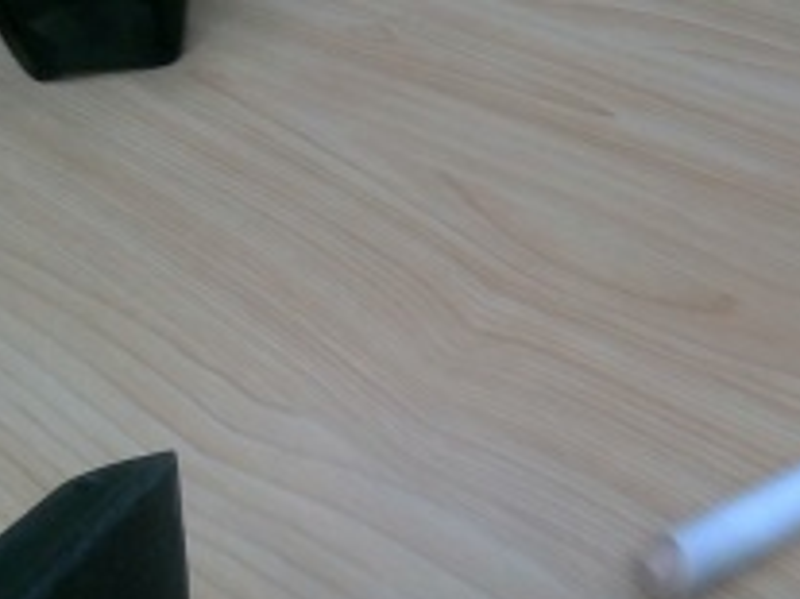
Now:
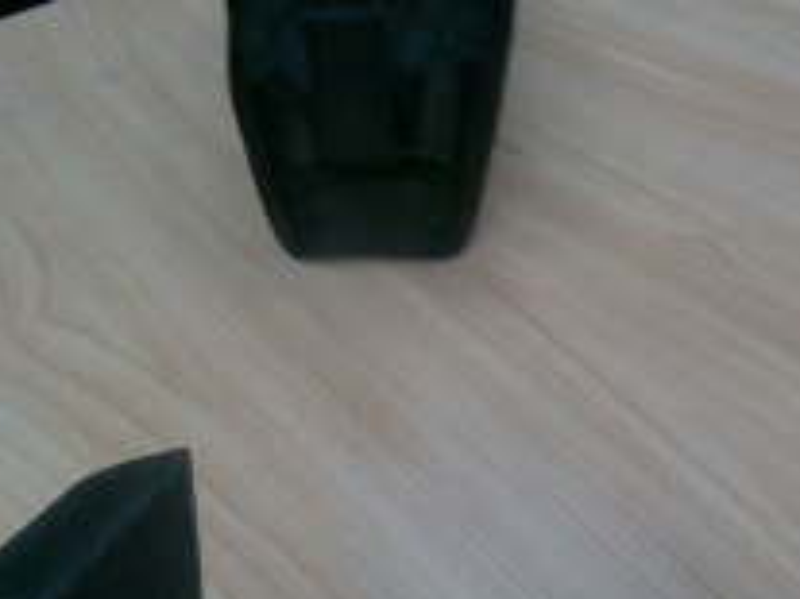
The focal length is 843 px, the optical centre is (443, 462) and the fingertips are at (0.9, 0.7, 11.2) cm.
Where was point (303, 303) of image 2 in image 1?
[49, 111]
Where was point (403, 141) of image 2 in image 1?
out of view
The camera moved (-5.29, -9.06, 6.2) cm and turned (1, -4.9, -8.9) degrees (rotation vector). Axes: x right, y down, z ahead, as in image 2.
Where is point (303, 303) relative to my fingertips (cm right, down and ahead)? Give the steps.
Same point in image 1: (49, 111)
Lens distortion: small
Corrected for the turn = (49, 111) rotated by (-1, 4.9, 8.9) degrees = (191, 90)
Disparity in y = 90 - 303 = -213 px
Pixels from centre = 90 - 462 = -372 px
Depth = (focal length * move down - pixels from centre * move ahead) / disparity = (843 * (-9.06) - (-372) * 6.2) / (-213) = (-7637.58 - (-2306.4)) / (-213) = -5331.18 / (-213) = 25.0 cm
Right of the camera = (x - centre x) * depth / focal length = (303 - 443) * 25.0 / 843 = -4.2 cm
Down from the camera = (y - centre y) * depth / focal length = (303 - 462) * 25.0 / 843 = -4.7 cm
Offset = (right, down, depth) - fingertips = (-4.2, -4.7, 25.0) - (0.9, 0.7, 11.2) = (-5.1, -5.4, 13.8) cm
Between the fingers? no
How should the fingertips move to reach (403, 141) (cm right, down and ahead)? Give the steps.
Same point in image 1: out of view, so can't triangulate
Estimated depth: about 22.2 cm
Right of the camera = (x - centre x) * depth / focal length = (403 - 443) * 22.2 / 843 = -1.1 cm
Down from the camera = (y - centre y) * depth / focal length = (141 - 462) * 22.2 / 843 = -8.5 cm
Offset = (right, down, depth) - fingertips = (-1.1, -8.5, 22.2) - (0.9, 0.7, 11.2) = (-2.0, -9.2, 11.0) cm
Between the fingers? no
